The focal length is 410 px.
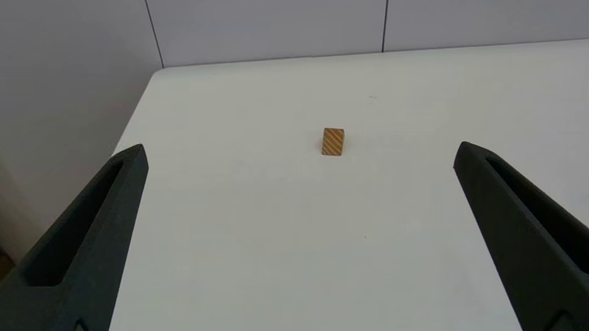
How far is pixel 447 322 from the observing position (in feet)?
1.127

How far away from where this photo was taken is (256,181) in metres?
0.489

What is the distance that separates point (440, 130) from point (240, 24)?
380 mm

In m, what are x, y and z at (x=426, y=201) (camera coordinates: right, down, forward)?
(0.144, 0.039, 0.454)

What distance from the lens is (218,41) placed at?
72.5 centimetres

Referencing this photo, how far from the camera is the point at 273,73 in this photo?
700 millimetres

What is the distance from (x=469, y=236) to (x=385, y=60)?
39.8 centimetres

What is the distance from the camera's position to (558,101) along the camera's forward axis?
1.972 ft

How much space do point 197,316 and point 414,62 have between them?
0.554m

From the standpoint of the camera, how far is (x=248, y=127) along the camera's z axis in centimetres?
57.5

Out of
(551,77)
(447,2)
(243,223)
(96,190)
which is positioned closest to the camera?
(96,190)

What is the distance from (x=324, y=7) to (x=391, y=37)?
0.134 metres

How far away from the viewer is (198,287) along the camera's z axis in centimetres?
37.6

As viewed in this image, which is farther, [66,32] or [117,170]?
[66,32]

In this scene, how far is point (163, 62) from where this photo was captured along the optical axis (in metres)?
0.745

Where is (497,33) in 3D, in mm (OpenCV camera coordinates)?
(359, -233, 742)

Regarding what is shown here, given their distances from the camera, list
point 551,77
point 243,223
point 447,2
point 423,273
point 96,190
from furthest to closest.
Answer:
point 447,2 → point 551,77 → point 243,223 → point 423,273 → point 96,190

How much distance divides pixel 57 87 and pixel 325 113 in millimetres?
541

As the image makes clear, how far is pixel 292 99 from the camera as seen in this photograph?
0.633 meters

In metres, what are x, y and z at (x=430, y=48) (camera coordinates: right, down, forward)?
(0.244, -0.211, 0.750)

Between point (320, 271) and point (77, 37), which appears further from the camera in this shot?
point (77, 37)

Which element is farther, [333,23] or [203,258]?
[333,23]
